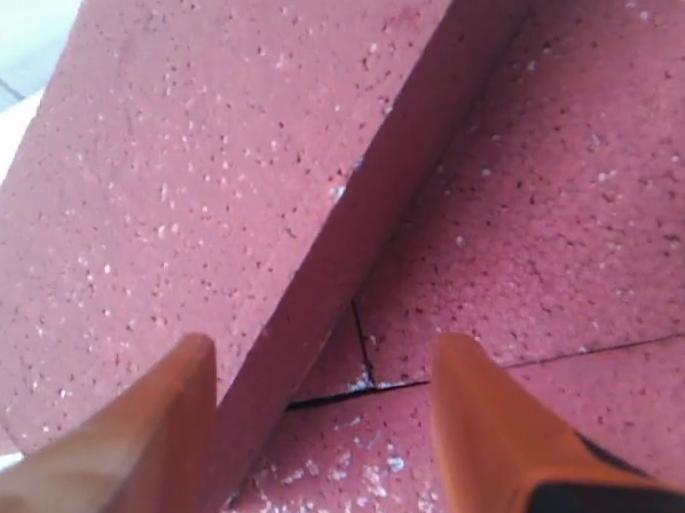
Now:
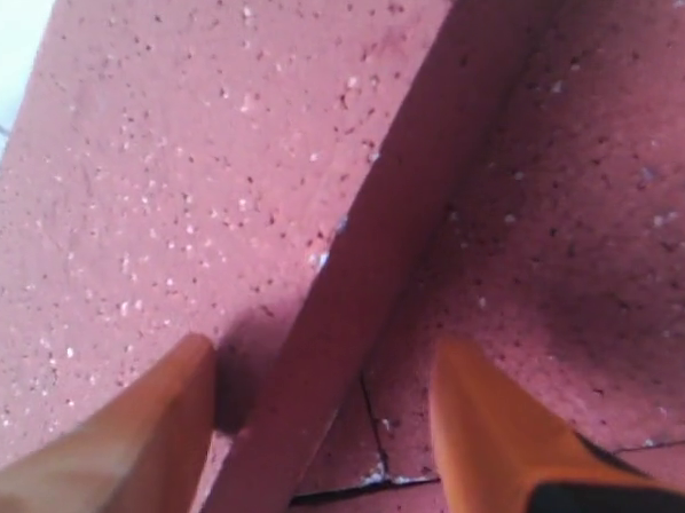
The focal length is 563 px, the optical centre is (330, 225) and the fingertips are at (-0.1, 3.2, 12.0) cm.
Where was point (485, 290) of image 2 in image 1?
[462, 230]
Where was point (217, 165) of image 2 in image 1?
[252, 112]
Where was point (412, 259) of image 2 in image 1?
[404, 203]
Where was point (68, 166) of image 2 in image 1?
[110, 107]
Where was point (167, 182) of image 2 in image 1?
[206, 125]
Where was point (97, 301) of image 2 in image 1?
[136, 225]
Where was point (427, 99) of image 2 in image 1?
[433, 65]
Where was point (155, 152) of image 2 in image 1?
[195, 98]
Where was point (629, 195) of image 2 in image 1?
[581, 156]
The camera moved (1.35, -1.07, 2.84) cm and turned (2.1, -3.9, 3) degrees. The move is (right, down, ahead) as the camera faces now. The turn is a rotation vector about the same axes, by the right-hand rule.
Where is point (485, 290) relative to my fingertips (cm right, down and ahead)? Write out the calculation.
Match in image 1: (462, 230)
Lens distortion: small
Corrected for the turn = (462, 230) rotated by (-2.1, 3.9, -3) degrees = (504, 243)
Shift in y = 243 − 290 = -47 px
Pixels from centre = 243 − 225 = 18 px
Depth = (focal length × move down − pixels from centre × move ahead) / shift = (563 × (-1.07) − 18 × 2.84) / (-47) = (-602.41 − 51.12) / (-47) = -653.53 / (-47) = 13.9 cm
Right of the camera = (x − centre x) × depth / focal length = (485 − 330) × 13.9 / 563 = 3.8 cm
Down from the camera = (y − centre y) × depth / focal length = (290 − 225) × 13.9 / 563 = 1.6 cm
From the fingertips = (right, down, depth) − fingertips = (3.8, 1.6, 13.9) − (-0.1, 3.2, 12.0) = (3.9, -1.6, 1.9) cm
Is that point where the fingertips would close? no
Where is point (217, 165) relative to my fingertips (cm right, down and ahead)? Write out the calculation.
Match in image 1: (252, 112)
Lens distortion: small
Corrected for the turn = (252, 112) rotated by (-2.1, 3.9, -3) degrees = (286, 137)
Shift in x = 286 − 217 = 69 px
Pixels from centre = 286 − 330 = -44 px
Depth = (focal length × move right − pixels from centre × move ahead) / shift = (563 × 1.35 − (-44) × 2.84) / 69 = (760.05 − (-124.96)) / 69 = 885.01 / 69 = 12.8 cm
Right of the camera = (x − centre x) × depth / focal length = (217 − 330) × 12.8 / 563 = -2.6 cm
Down from the camera = (y − centre y) × depth / focal length = (165 − 225) × 12.8 / 563 = -1.4 cm
From the fingertips = (right, down, depth) − fingertips = (-2.6, -1.4, 12.8) − (-0.1, 3.2, 12.0) = (-2.5, -4.6, 0.8) cm
Is that point where the fingertips would close? no
